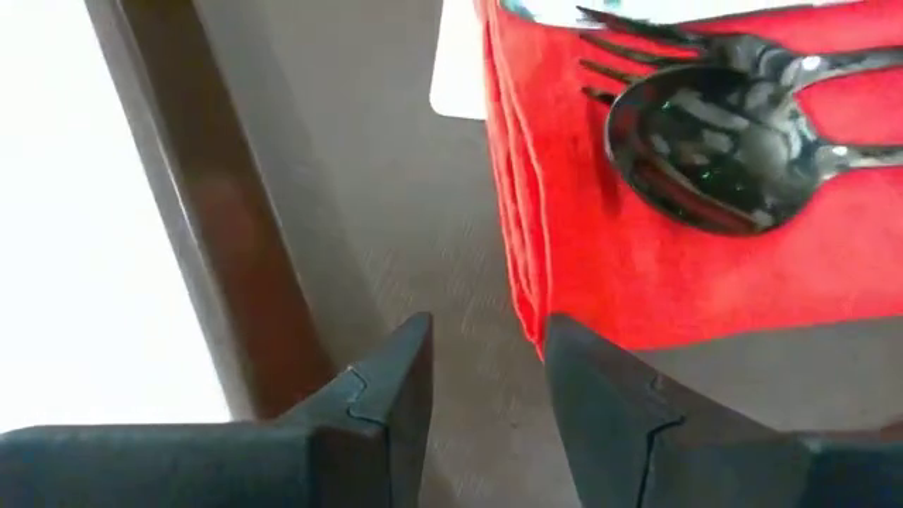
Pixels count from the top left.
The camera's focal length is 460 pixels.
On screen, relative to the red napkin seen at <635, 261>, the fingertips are lower.
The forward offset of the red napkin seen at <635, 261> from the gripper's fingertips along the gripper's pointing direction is 1.6 cm.
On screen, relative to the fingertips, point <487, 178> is higher.
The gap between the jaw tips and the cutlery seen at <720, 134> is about 7.7 cm.
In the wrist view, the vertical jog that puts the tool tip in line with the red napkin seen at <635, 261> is 1.3 cm up.
